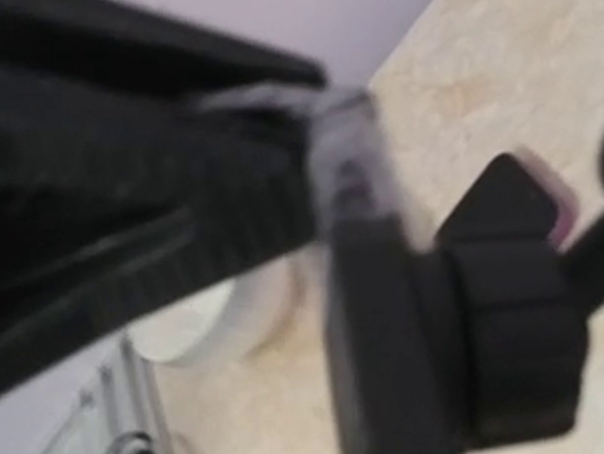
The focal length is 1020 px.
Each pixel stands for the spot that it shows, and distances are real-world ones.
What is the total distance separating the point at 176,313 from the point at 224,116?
53.6 centimetres

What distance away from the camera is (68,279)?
137 mm

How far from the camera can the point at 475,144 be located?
0.554 m

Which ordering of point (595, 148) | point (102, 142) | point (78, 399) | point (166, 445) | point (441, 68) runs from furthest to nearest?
point (78, 399) > point (166, 445) > point (441, 68) > point (595, 148) > point (102, 142)

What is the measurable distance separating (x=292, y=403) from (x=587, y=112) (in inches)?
9.33

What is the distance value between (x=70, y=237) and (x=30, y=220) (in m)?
0.011

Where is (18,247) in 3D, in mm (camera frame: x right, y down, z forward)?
(-43, 3, 150)

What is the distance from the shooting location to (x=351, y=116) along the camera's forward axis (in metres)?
0.123

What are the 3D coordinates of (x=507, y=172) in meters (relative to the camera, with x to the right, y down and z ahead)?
(0.103, -0.027, 0.507)

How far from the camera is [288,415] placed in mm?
586

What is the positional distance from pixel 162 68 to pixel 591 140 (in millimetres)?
387

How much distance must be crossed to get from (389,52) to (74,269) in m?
0.597

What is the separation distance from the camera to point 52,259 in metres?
0.144

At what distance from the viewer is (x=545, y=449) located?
0.432 m

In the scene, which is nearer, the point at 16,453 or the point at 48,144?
the point at 48,144

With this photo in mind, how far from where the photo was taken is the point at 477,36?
0.592 meters

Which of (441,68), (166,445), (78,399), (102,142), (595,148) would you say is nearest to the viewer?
(102,142)

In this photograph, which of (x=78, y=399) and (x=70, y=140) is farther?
(x=78, y=399)

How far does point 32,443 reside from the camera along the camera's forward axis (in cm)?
82.6

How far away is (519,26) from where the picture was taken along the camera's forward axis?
56.4cm

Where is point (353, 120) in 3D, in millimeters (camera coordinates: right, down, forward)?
(6, -13, 122)

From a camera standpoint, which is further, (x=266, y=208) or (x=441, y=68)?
(x=441, y=68)

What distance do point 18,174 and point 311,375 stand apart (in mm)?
477
